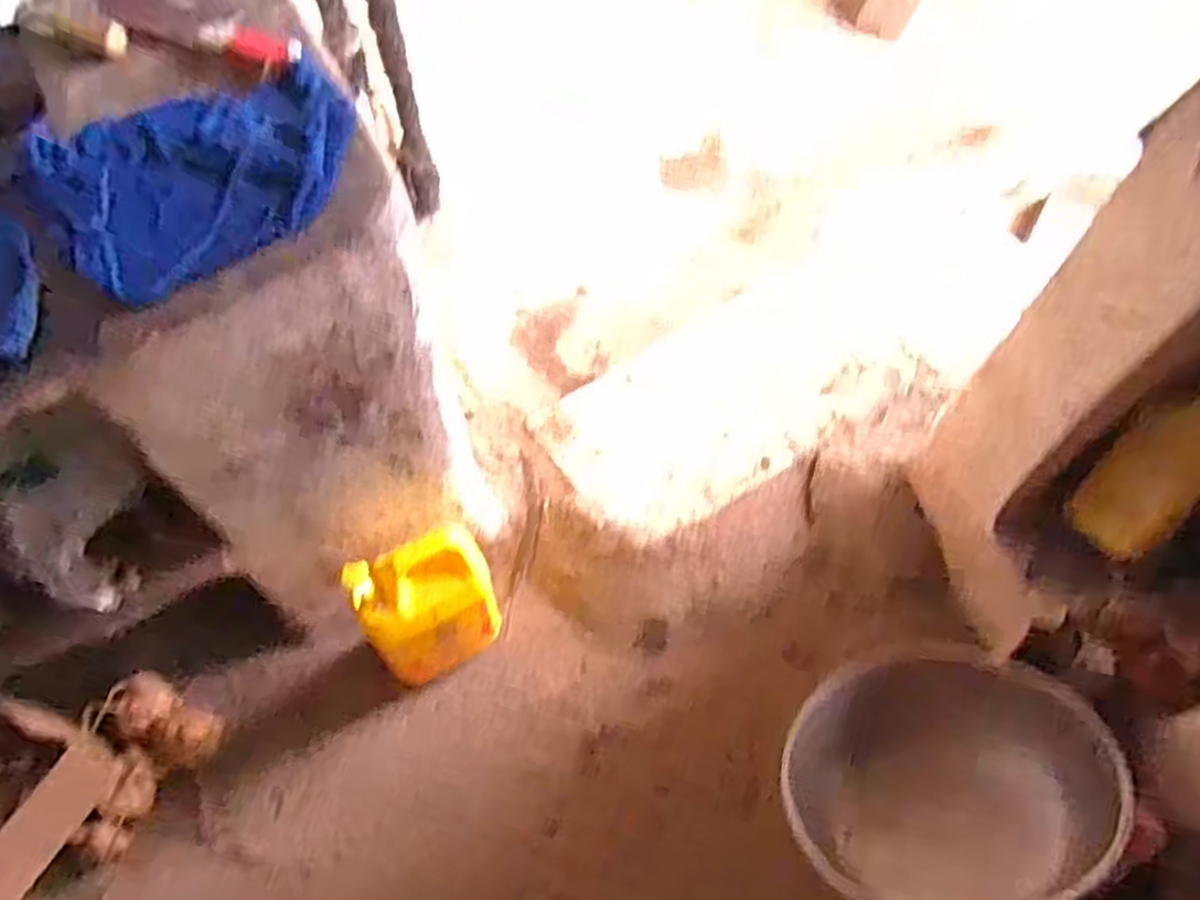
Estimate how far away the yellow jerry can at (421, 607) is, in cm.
120.2
